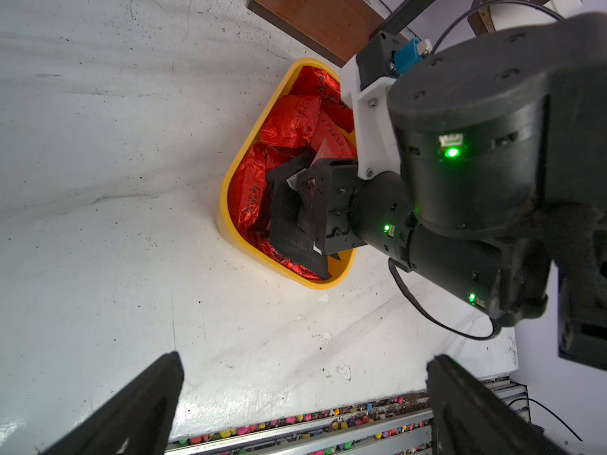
Taking depth into account, what's the distance between the point at (64,228) and the yellow storage box near (226,197)? 5.2 inches.
When you look at this picture and think about how far things are from the camera, which would you say is nearer, the point at (506,411) or the point at (64,228)? The point at (506,411).
What is the distance between the camera and the yellow storage box near (226,197)? 8.8 inches.
Which of these is closer to the viewer: the point at (581,171) or the point at (120,159)? The point at (581,171).
